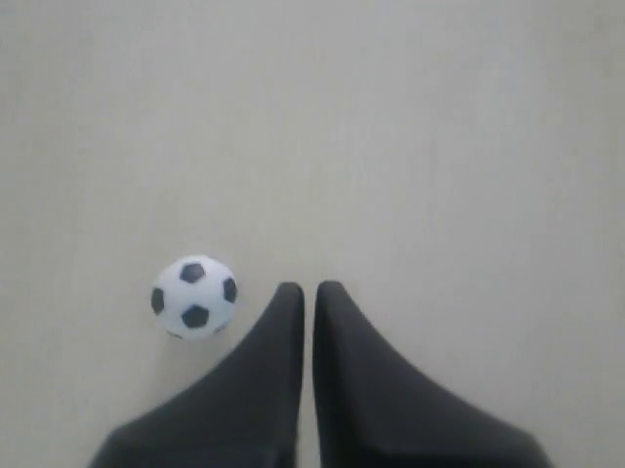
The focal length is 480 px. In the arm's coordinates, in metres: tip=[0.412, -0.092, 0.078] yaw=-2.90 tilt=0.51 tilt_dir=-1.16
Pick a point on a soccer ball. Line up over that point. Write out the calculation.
Soccer ball: pixel (195, 295)
Spot straight below the gripper: (335, 314)
Offset right in the image ≈ -0.052 m
Offset up in the image ≈ 0.009 m
Image right, in the arm's axes = (cos(yaw), sin(yaw)) = (cos(-2.90), sin(-2.90)) = (-0.971, -0.239)
Image up, in the arm's axes = (-sin(yaw), cos(yaw)) = (0.239, -0.971)
Move = offset right × image right + offset up × image up = -0.052 × (-0.971, -0.239) + 0.009 × (0.239, -0.971) = (0.053, 0.004) m
Goal = tip + move = (0.412, -0.092) + (0.053, 0.004) = (0.465, -0.088) m
Distance to move = √(0.053² + 0.004²) = 0.053 m
Already lined up (within 0.02 m)? 0.053 ≥ 0.02, so no
